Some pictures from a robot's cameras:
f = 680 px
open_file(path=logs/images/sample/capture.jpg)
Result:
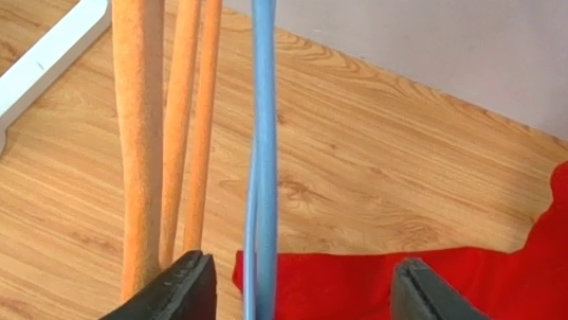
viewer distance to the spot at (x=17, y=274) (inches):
22.2
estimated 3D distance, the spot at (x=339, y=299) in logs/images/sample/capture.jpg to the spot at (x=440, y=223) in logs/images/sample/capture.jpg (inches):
4.7
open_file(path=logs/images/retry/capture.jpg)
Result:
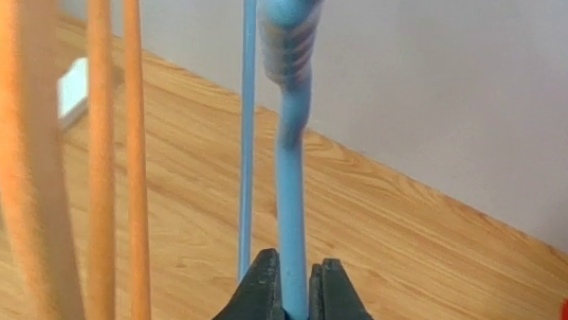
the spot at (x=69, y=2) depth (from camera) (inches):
25.6
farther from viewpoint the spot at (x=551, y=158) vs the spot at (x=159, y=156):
spot at (x=159, y=156)
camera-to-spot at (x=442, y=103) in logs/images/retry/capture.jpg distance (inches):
20.9
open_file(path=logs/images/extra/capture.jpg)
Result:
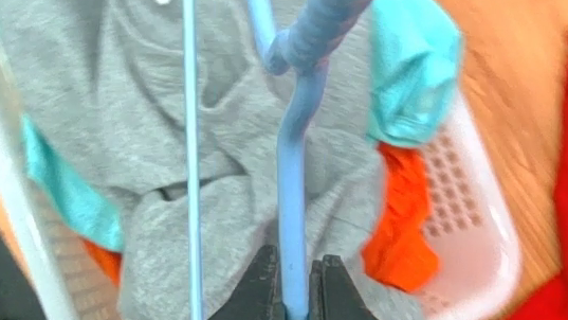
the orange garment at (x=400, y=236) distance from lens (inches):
17.2
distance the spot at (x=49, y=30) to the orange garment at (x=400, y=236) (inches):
9.5
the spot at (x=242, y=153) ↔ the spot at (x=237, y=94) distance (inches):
1.0
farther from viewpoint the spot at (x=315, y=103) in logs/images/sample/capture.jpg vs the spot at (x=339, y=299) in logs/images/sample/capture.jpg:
spot at (x=315, y=103) in logs/images/sample/capture.jpg
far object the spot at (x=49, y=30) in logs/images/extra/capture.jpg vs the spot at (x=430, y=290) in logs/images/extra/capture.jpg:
spot at (x=430, y=290) in logs/images/extra/capture.jpg
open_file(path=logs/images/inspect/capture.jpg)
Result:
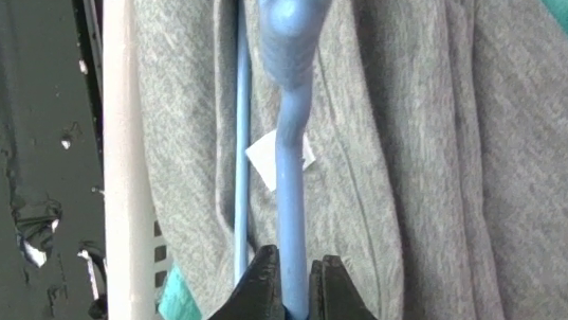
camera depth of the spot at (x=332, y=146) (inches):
7.3
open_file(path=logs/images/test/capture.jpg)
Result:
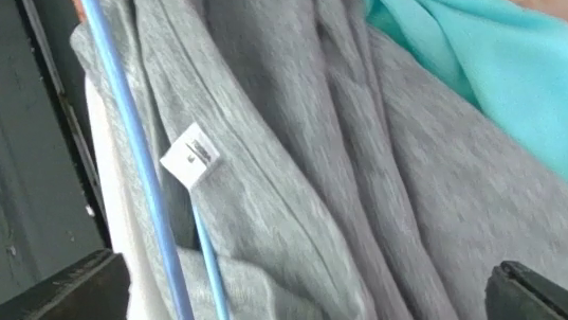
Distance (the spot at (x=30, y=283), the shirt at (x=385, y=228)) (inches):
11.8
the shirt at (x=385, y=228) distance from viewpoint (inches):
9.2
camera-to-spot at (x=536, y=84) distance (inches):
10.0
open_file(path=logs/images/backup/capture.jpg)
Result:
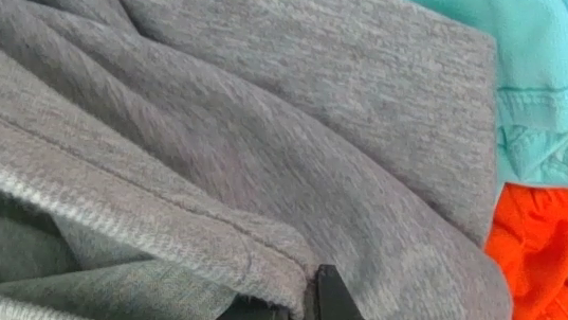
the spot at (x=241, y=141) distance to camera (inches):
6.9
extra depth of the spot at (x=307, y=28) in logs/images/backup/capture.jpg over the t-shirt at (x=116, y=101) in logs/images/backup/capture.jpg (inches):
1.7
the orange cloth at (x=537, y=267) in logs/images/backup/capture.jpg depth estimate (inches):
11.8
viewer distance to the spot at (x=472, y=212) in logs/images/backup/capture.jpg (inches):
8.8
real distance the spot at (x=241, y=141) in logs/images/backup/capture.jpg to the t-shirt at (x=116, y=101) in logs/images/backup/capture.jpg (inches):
1.3
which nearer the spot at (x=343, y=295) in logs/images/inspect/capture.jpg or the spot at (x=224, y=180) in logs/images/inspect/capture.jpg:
spot at (x=343, y=295) in logs/images/inspect/capture.jpg
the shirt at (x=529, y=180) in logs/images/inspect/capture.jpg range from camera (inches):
8.0
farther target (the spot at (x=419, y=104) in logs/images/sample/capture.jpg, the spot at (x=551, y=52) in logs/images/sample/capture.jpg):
spot at (x=419, y=104) in logs/images/sample/capture.jpg
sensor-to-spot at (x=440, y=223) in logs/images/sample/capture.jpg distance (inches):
23.1
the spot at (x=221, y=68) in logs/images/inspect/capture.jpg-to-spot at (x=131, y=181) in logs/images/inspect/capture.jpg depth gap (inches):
2.0
